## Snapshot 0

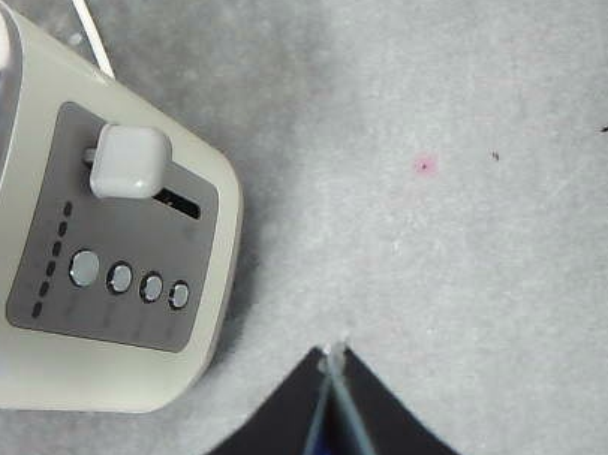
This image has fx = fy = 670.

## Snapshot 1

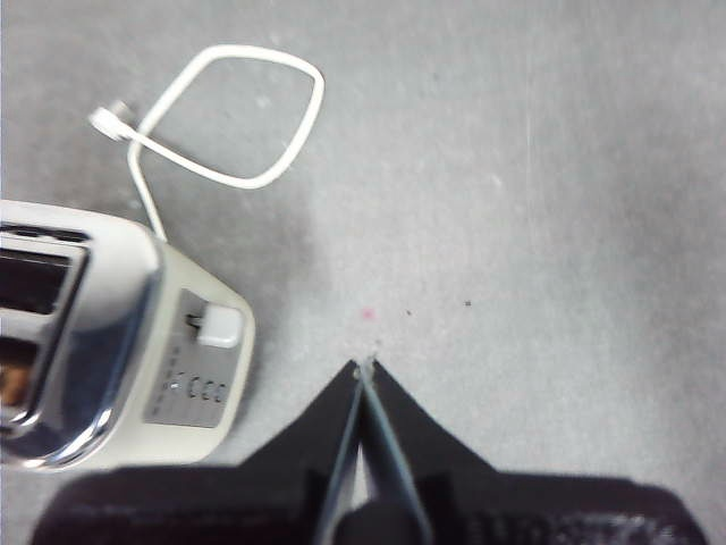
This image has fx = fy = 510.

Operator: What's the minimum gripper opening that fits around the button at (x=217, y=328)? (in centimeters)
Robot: For the button at (x=217, y=328), the width is 2.8 cm.
